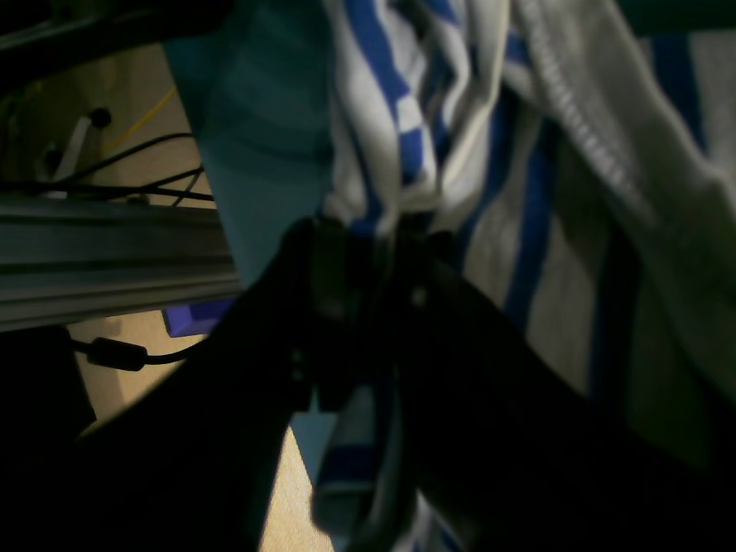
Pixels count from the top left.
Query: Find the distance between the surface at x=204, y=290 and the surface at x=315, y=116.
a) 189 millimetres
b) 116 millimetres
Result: a
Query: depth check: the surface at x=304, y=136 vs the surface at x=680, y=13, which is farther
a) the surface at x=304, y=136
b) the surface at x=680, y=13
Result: a
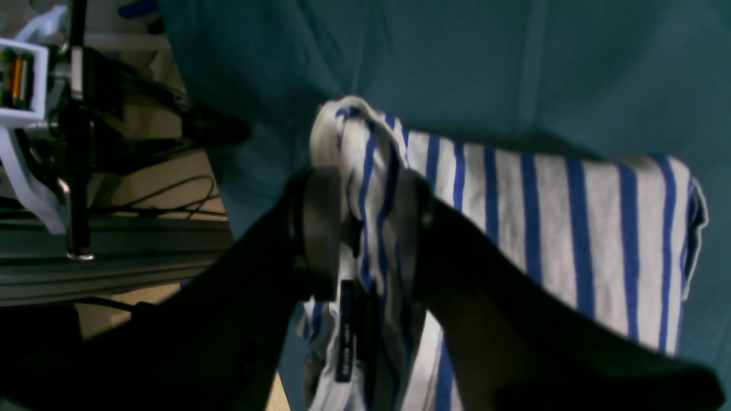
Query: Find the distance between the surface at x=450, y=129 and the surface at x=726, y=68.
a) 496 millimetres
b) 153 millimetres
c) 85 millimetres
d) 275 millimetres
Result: b
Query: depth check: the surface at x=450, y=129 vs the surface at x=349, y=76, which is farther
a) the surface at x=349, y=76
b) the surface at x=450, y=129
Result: a
